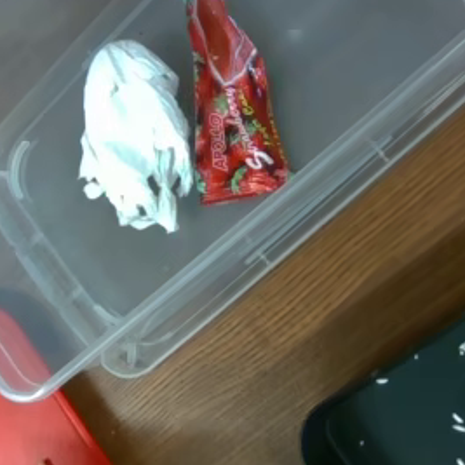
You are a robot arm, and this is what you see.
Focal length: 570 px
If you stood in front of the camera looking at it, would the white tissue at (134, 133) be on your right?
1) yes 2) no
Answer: 1
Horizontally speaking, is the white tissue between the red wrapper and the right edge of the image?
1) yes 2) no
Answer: 2
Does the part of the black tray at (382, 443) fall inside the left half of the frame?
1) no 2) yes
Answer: 1
